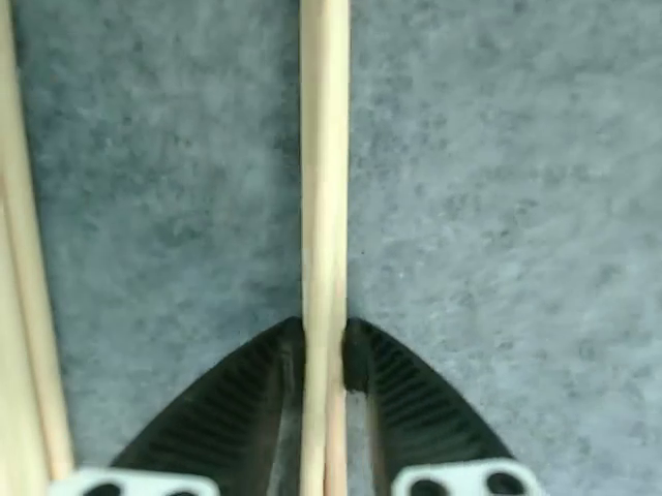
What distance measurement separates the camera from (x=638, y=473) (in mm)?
132

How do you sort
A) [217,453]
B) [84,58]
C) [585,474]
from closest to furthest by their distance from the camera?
[217,453] < [84,58] < [585,474]

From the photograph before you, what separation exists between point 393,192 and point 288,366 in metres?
0.049

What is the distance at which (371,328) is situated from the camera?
0.112 meters

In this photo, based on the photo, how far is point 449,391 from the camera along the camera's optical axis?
96mm

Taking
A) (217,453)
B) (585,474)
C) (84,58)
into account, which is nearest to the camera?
(217,453)

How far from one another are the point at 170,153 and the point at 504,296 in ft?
0.297

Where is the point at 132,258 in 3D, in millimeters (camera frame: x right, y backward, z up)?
(-50, -112, -3)

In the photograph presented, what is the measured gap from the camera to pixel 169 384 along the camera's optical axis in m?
0.116

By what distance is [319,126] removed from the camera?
0.355ft

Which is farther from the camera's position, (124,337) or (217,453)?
(124,337)

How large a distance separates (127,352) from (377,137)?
80 mm

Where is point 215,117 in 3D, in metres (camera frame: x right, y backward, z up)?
(-0.030, -0.110, 0.031)

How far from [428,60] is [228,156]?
0.053 m

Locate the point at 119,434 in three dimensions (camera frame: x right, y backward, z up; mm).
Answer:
(-55, -116, -46)

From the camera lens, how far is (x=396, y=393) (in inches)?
3.77

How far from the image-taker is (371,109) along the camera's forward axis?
11.3 cm

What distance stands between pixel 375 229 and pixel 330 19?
50 millimetres

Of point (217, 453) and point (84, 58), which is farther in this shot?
point (84, 58)

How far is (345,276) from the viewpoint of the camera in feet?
0.379

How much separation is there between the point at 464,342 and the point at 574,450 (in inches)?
1.77

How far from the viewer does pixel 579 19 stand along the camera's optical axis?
0.378 ft
